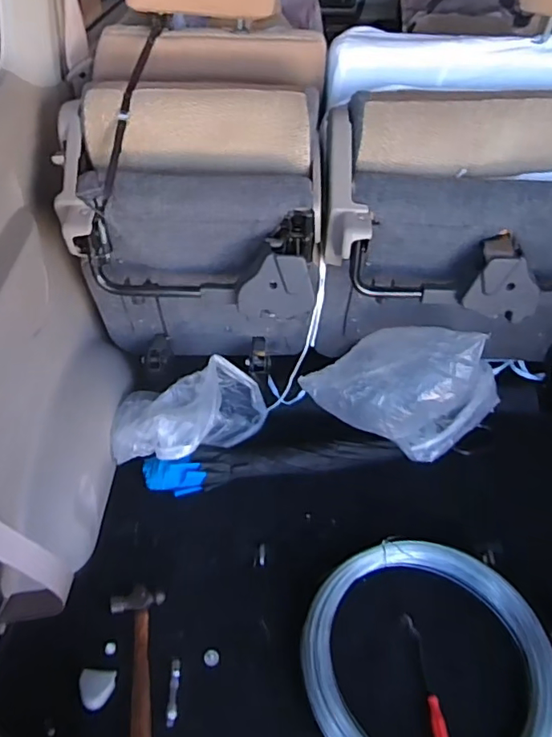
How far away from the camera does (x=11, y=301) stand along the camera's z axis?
87.7 cm

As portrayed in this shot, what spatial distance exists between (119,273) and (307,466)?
1.875 ft

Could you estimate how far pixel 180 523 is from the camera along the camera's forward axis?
1.124 meters

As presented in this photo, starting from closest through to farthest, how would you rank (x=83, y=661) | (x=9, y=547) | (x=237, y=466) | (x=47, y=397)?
(x=9, y=547) < (x=83, y=661) < (x=47, y=397) < (x=237, y=466)

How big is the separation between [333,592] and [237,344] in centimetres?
62.0

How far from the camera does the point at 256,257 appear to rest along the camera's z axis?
1.014 m

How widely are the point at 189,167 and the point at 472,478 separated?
2.995ft

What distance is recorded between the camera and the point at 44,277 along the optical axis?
1.011m

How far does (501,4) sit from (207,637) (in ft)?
5.775

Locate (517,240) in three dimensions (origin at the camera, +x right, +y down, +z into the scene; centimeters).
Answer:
(44.7, -23.7, 100.3)

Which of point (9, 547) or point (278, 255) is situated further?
point (278, 255)

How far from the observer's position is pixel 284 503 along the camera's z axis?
46.05 inches

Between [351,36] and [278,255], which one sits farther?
[351,36]

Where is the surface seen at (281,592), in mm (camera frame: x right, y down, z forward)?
(10, 441, 1072)

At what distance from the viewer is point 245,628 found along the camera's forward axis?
997mm

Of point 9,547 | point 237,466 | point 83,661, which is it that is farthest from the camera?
point 237,466

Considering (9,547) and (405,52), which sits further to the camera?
(405,52)

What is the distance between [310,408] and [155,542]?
483 millimetres

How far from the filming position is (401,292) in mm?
1076

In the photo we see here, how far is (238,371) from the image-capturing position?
1273 millimetres

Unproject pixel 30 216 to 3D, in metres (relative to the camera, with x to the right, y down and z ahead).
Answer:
(-0.438, -0.271, 0.966)

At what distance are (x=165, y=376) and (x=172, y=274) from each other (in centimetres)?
26.8

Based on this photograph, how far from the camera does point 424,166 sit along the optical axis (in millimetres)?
1006
